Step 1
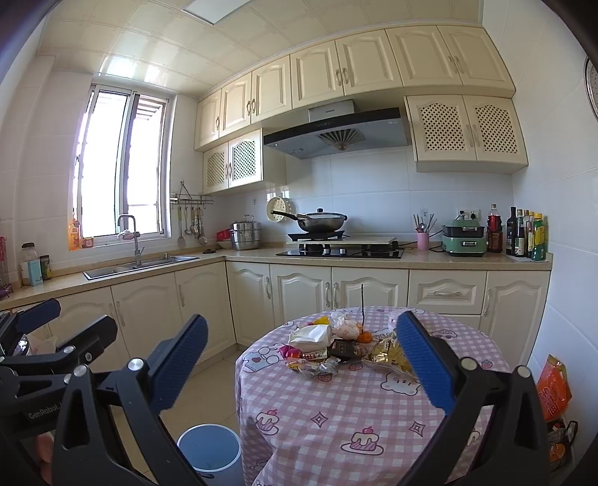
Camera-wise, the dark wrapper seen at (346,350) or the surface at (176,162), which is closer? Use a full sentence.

Between the dark wrapper seen at (346,350) and the surface at (176,162), the one that comes first in depth is the dark wrapper seen at (346,350).

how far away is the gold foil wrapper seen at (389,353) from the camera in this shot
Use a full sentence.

From the viewpoint of this photo, the gold foil wrapper seen at (389,353) is 356 mm away.

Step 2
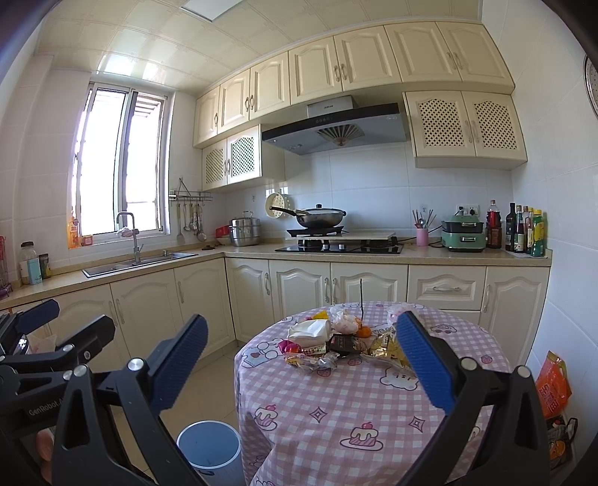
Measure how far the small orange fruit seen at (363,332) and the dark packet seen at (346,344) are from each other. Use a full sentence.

The vector from the small orange fruit seen at (363,332) to the dark packet seen at (346,344) has a length of 79 mm.

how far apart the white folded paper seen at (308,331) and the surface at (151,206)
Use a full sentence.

A straight line from the white folded paper seen at (308,331) to the surface at (151,206) would be 1913 mm long.

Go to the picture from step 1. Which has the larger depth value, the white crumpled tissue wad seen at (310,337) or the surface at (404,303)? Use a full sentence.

Measured from the camera, the farther of the white crumpled tissue wad seen at (310,337) and the surface at (404,303) is the surface at (404,303).

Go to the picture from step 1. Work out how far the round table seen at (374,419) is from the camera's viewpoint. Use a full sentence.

The camera sees the round table seen at (374,419) at a depth of 250 mm.

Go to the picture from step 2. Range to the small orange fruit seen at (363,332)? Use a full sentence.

In camera coordinates, the small orange fruit seen at (363,332) has a depth of 491 mm.

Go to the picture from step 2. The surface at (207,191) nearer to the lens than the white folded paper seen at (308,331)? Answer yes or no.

no

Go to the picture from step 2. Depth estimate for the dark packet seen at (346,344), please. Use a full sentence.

The depth of the dark packet seen at (346,344) is 431 mm.

